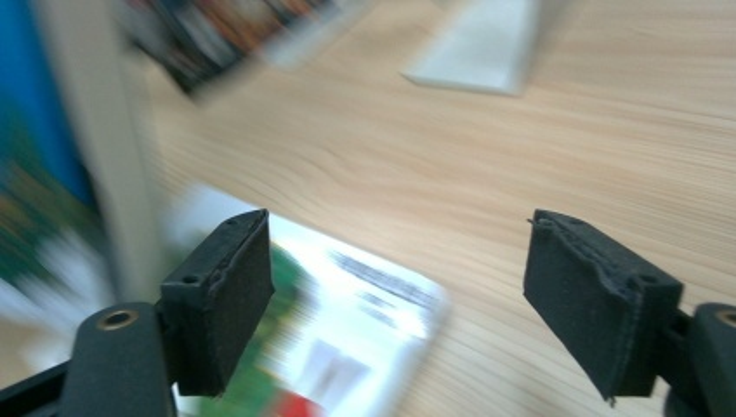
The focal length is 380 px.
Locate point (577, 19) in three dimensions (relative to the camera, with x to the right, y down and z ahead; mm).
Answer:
(146, -131, 261)

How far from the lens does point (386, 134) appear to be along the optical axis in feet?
0.816

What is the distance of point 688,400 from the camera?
61 mm

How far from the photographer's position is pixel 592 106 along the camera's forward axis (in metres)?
0.207

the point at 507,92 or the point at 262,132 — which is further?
the point at 262,132

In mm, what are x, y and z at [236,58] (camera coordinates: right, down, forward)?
(-131, -151, 378)

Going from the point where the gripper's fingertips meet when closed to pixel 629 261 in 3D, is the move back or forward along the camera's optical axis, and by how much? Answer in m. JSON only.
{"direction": "back", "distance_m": 0.042}

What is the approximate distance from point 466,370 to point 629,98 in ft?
0.558

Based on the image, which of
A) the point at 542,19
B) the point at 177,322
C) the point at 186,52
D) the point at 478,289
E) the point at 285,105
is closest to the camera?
the point at 177,322

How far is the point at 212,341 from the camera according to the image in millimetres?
67

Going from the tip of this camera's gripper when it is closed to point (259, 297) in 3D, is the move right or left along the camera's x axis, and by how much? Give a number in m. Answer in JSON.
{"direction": "left", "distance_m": 0.034}

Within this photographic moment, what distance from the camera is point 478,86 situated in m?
0.247

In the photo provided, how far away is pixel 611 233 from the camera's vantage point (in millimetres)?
159

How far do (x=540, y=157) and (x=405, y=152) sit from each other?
7.7 centimetres

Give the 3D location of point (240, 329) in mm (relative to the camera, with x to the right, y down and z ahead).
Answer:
(-26, 25, 78)

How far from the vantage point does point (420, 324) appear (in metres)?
0.150

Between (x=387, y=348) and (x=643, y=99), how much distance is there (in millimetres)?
185

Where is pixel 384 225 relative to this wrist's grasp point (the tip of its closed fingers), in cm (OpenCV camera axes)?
(0.0, 0.2, 8.9)

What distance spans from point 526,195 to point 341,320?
107 millimetres

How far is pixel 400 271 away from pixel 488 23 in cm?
22.6

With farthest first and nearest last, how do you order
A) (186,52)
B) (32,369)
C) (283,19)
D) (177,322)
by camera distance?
(283,19) > (186,52) > (32,369) > (177,322)

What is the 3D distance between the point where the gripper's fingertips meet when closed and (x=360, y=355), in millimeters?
65

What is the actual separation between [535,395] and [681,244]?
8.4 centimetres

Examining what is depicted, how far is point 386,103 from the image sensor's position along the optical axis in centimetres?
27.1

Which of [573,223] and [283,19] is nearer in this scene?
[573,223]

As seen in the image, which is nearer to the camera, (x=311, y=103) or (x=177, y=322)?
(x=177, y=322)

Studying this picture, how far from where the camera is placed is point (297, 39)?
0.393m
